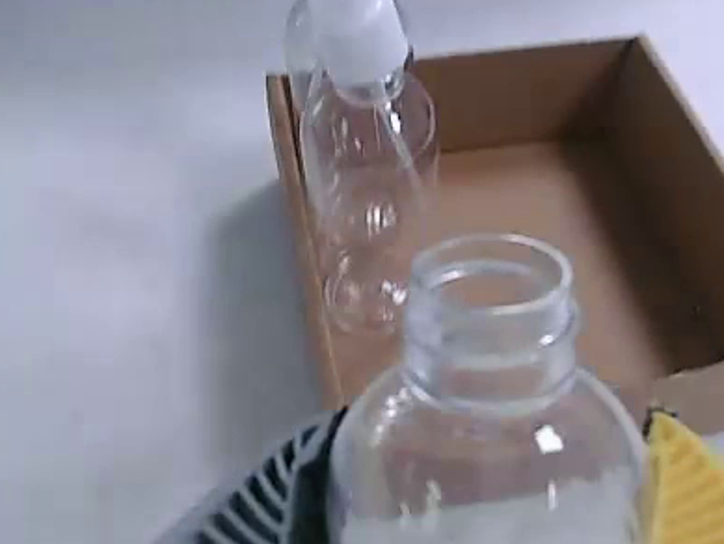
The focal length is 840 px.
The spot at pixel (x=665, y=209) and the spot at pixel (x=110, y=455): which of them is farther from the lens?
spot at pixel (x=665, y=209)
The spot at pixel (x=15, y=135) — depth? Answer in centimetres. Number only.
41.6
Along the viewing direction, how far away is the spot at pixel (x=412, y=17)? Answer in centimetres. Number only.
46.8
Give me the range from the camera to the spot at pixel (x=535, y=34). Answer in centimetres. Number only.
45.8
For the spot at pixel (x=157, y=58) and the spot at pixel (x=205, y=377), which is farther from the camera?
spot at pixel (x=157, y=58)
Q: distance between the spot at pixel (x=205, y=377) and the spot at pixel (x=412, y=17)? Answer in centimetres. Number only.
25.0
